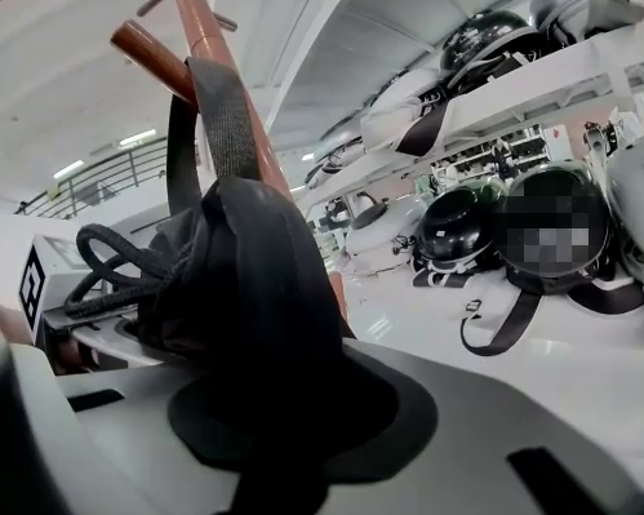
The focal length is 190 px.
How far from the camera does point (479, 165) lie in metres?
3.96

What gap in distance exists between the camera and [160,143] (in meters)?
2.83

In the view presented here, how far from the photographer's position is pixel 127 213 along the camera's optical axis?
2584 millimetres

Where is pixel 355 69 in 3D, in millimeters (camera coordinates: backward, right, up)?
(-606, 157, 773)

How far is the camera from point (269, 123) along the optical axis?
0.80 m

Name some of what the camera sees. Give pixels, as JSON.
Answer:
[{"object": "grey strap", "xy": [229, 121]}, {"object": "white shelves", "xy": [510, 89]}, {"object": "peg", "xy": [146, 44]}]

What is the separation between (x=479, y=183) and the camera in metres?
0.58

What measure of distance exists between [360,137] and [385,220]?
1.139 feet

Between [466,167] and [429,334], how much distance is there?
5816mm

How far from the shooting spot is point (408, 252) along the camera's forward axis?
76.1 cm

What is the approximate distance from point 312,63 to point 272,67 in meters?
1.62

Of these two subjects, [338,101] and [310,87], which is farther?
[338,101]

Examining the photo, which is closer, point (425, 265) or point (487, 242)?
point (487, 242)

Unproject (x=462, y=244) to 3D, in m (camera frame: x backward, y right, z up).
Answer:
(-0.522, 0.418, 0.032)

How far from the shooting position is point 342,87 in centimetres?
71.8

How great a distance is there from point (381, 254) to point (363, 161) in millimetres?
388

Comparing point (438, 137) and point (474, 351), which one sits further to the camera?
point (474, 351)

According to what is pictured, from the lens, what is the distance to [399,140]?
0.32 metres
